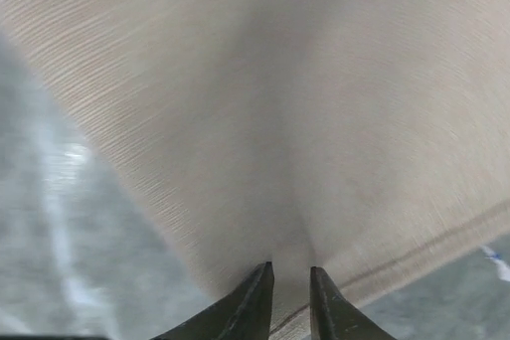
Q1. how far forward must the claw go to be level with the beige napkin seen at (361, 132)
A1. 3.3 cm

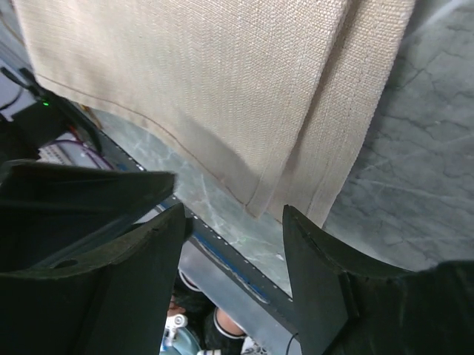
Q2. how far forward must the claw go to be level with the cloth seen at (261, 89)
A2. 3.4 cm

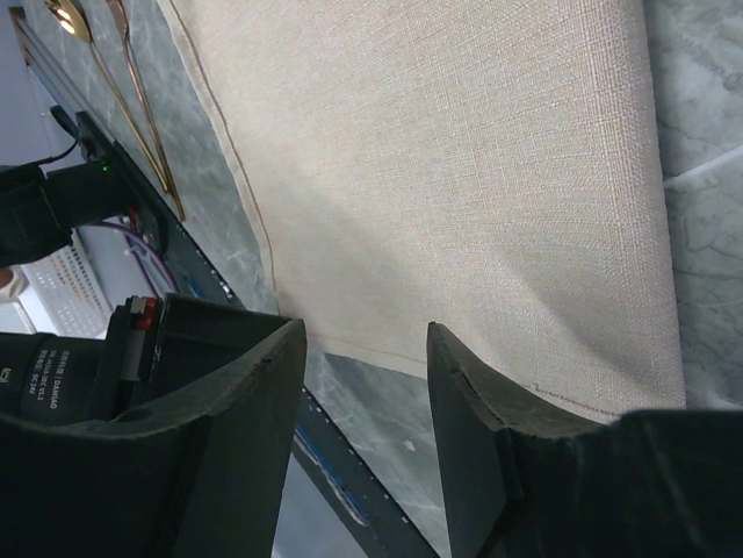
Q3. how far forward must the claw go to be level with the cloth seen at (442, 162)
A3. 6.8 cm

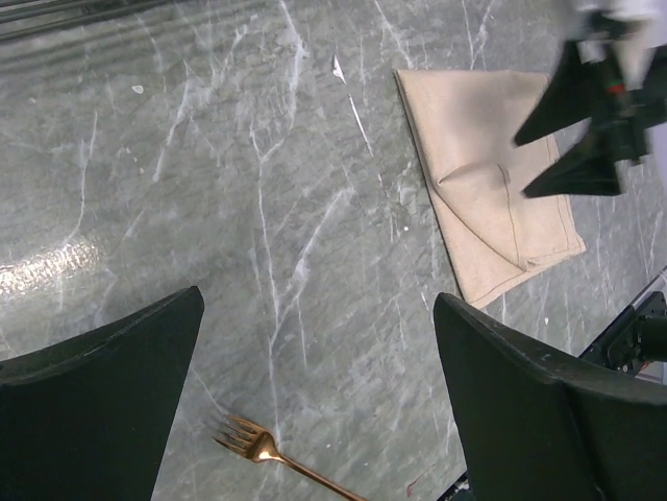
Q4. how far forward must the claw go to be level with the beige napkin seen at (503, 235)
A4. 24.0 cm

